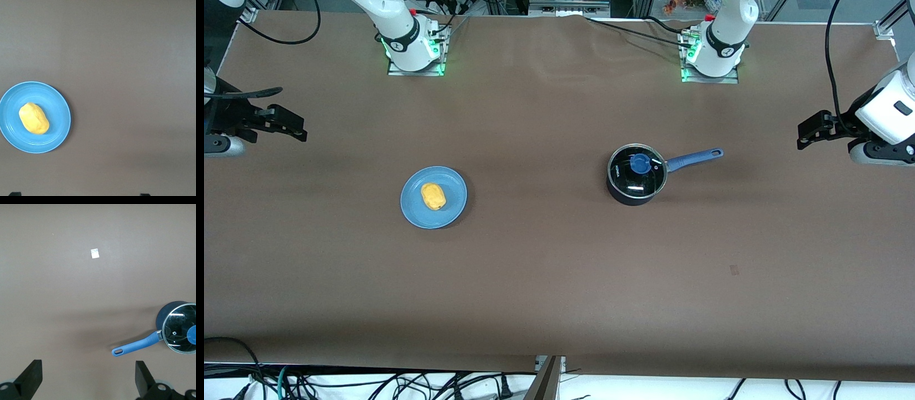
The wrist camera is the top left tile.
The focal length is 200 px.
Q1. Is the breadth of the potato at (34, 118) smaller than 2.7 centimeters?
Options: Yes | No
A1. No

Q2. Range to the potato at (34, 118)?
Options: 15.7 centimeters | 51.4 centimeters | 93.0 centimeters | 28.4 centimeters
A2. 51.4 centimeters

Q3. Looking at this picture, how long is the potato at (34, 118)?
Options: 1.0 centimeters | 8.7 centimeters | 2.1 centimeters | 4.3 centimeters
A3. 8.7 centimeters

